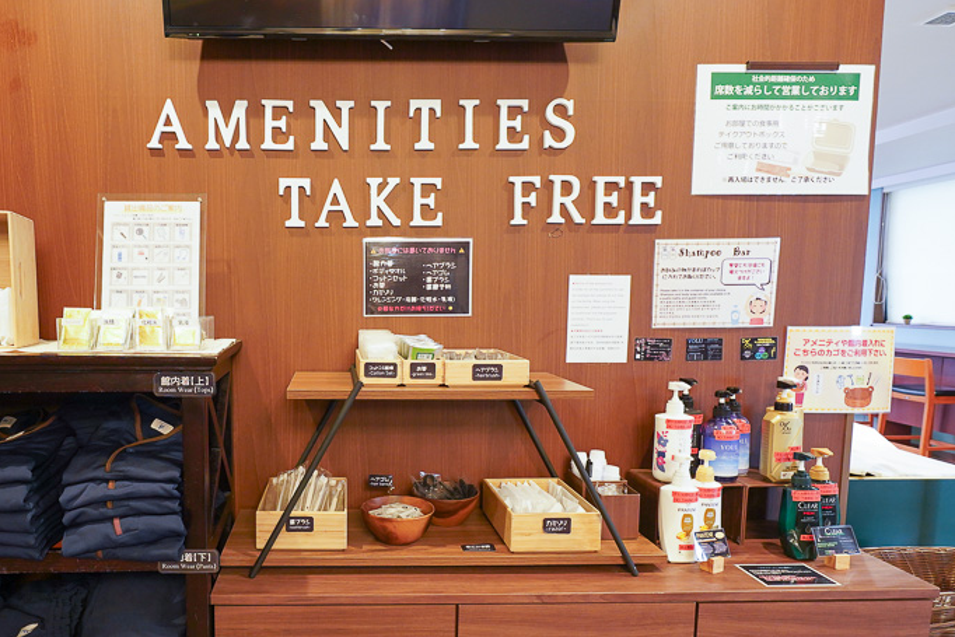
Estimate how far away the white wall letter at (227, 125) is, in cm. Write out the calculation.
Edge pixels: (240, 99), (239, 150)
Real span ≈ 16.7 cm
Span in pixels = √((240 - 239)² + (150 - 99)²) = 51 px
Focal length ≈ 590 px
Distance from the camera = focal length × real span / span in pixels = 590 × 16.7 / 51 = 193.2 cm
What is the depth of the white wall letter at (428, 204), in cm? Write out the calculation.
Edge pixels: (426, 177), (426, 226)
Real span ≈ 16.5 cm
Span in pixels = 226 - 177 = 49 px
Distance from the camera = focal length × real span / span in pixels = 590 × 16.5 / 49 = 198.7 cm
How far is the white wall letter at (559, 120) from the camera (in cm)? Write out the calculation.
Edge pixels: (559, 97), (559, 149)
Real span ≈ 17.3 cm
Span in pixels = 149 - 97 = 52 px
Distance from the camera = focal length × real span / span in pixels = 590 × 17.3 / 52 = 196.3 cm
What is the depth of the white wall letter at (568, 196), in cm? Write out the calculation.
Edge pixels: (562, 174), (562, 224)
Real span ≈ 16.5 cm
Span in pixels = 224 - 174 = 50 px
Distance from the camera = focal length × real span / span in pixels = 590 × 16.5 / 50 = 194.7 cm
